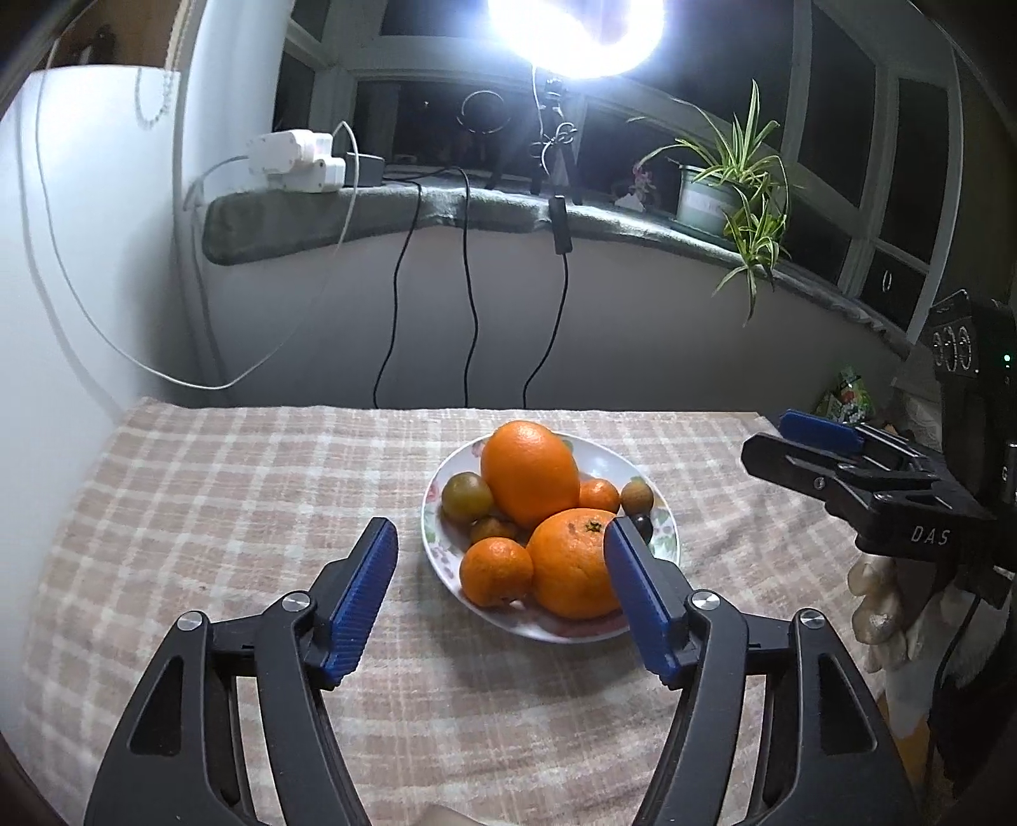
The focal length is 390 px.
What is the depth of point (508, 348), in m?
0.505
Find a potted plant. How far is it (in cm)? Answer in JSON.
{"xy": [739, 176], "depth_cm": 42.1}
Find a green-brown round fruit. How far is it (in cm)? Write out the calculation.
Location: (468, 500)
Endpoints: (443, 511), (487, 485)
Span in pixels = sqrt((487 - 443)^2 + (511 - 485)^2) = 51 px
Actual span ≈ 3.3 cm
Distance from the camera = focal length * actual span / span in pixels = 390 * 3.3 / 51 = 25.2 cm
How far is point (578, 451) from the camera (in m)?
0.320
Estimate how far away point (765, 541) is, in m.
0.293
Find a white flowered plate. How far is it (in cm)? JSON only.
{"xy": [446, 540], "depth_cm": 23.7}
